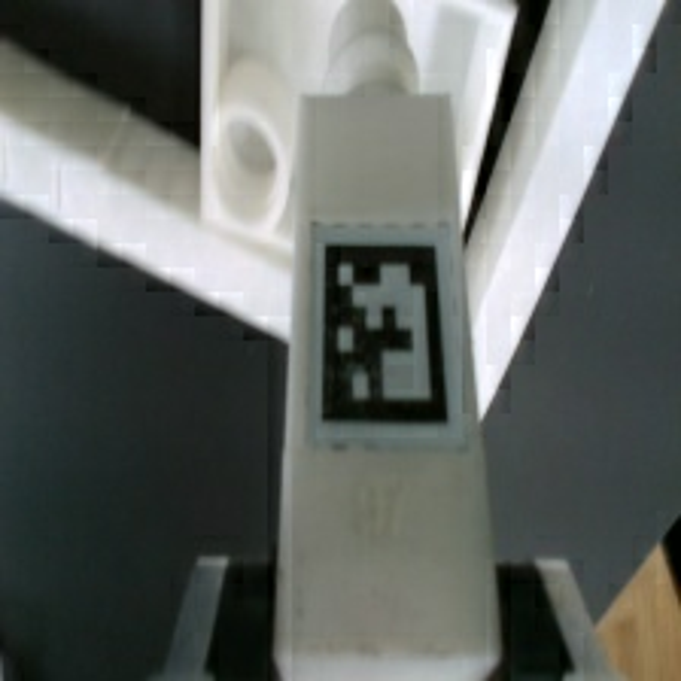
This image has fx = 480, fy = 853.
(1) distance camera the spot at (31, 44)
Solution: The depth is 7.7 inches.
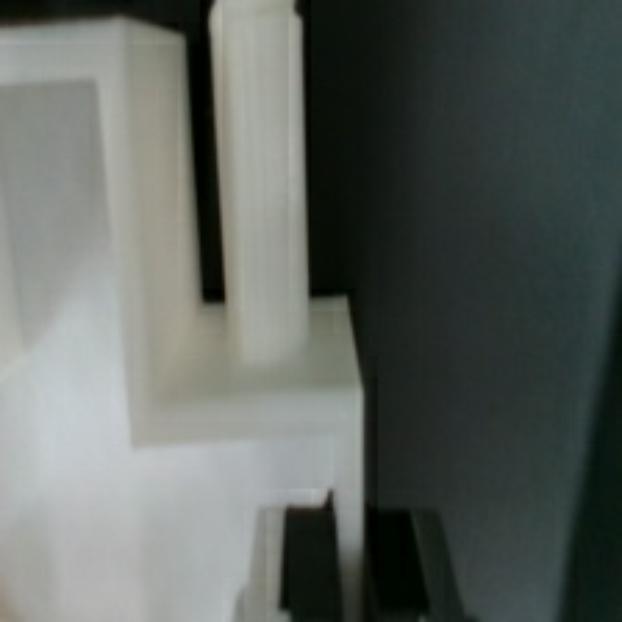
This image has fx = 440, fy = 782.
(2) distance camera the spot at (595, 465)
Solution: The depth is 4.3 inches.
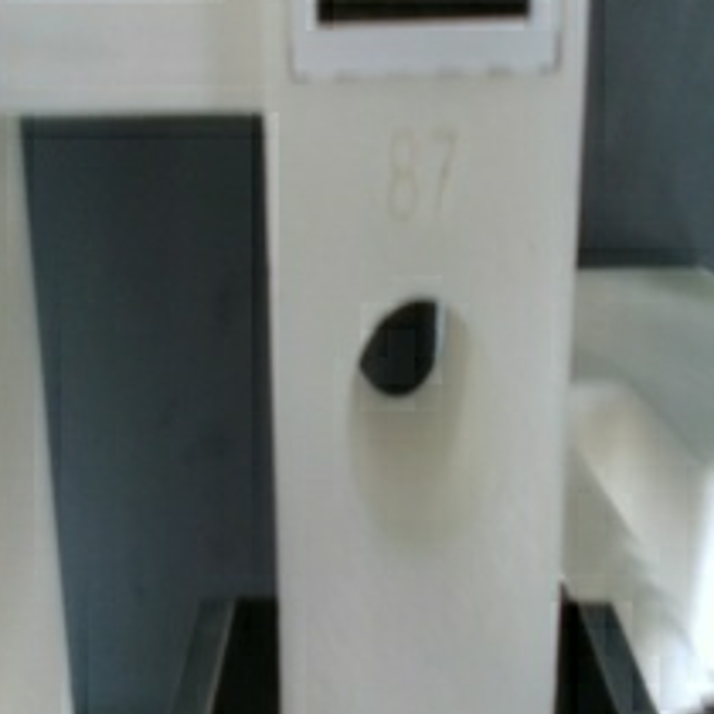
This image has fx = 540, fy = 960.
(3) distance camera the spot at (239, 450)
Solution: The depth is 7.9 inches.
